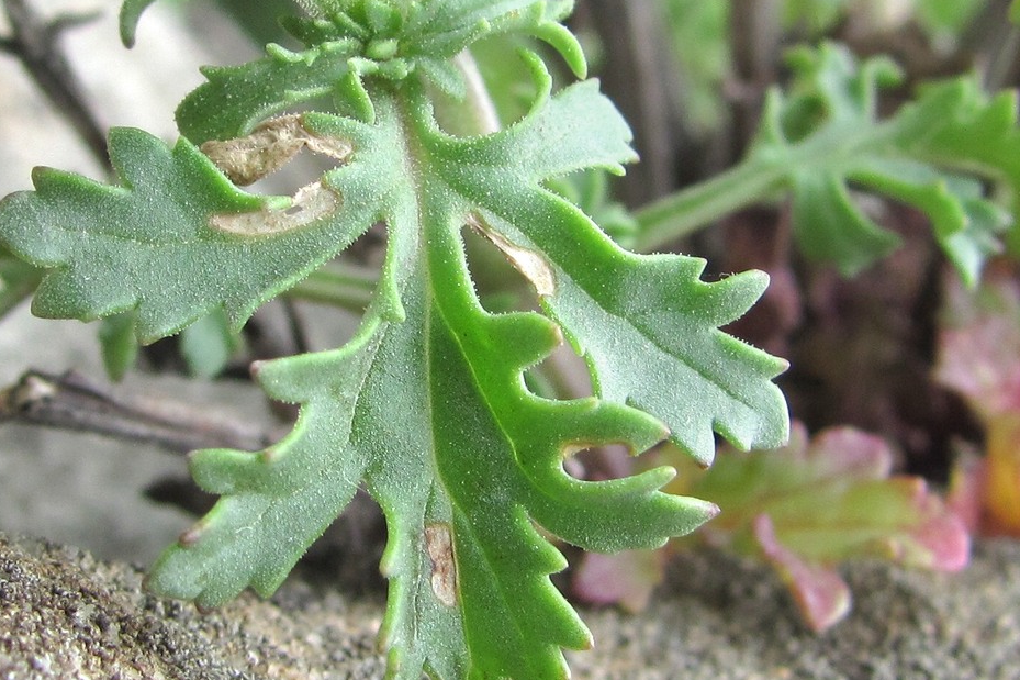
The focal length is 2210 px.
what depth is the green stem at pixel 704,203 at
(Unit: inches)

5.6 in

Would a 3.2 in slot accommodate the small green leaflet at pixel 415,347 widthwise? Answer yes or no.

yes

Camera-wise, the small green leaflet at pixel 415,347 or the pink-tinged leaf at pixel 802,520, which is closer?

the small green leaflet

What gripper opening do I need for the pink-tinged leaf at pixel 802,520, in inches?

0.5 in

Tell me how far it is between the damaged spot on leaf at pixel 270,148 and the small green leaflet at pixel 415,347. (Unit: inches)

0.5 in

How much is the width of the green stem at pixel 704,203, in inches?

0.1 in

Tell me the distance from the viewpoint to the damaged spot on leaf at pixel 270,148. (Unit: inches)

4.7 in

